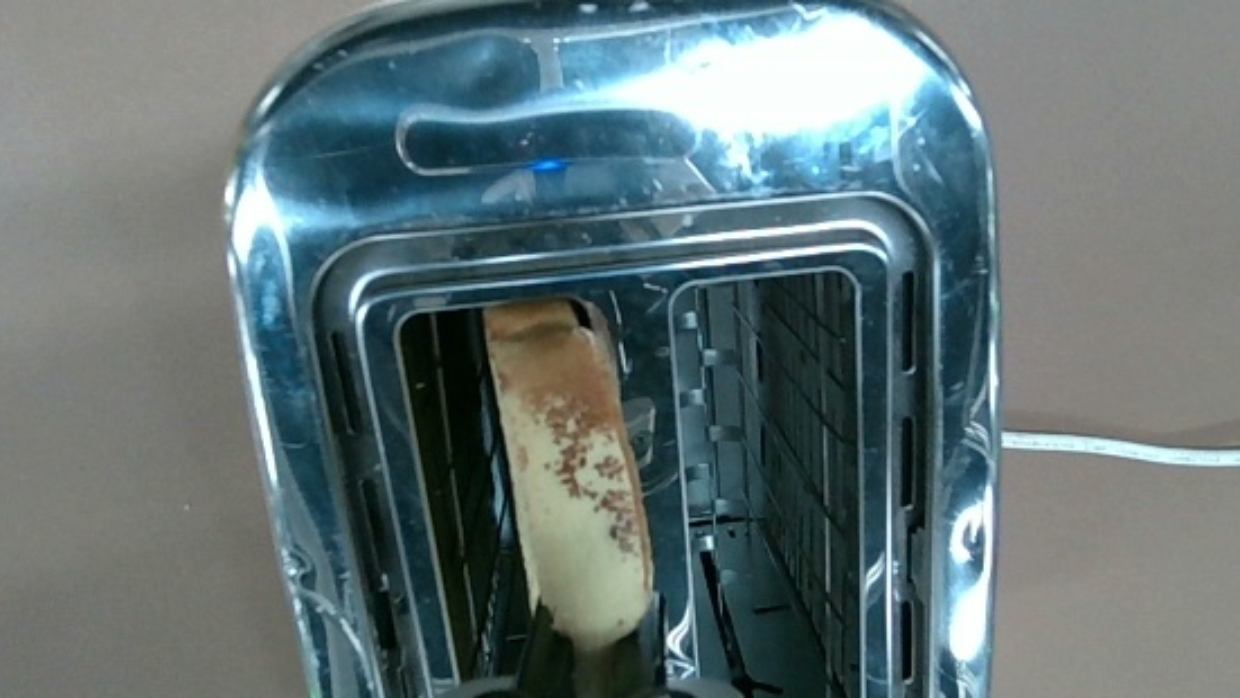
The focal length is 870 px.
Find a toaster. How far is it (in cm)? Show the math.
Location: (730, 160)
Edges: (243, 357), (994, 379)
Apparent size = √((994 − 243)² + (379 − 357)²) = 751 px
Physical size ≈ 14.9 cm
Distance = focal length × physical size ÷ apparent size = 870 × 14.9 ÷ 751 = 17.3 cm
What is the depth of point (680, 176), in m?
0.161
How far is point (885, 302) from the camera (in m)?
0.174
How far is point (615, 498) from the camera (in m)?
0.142
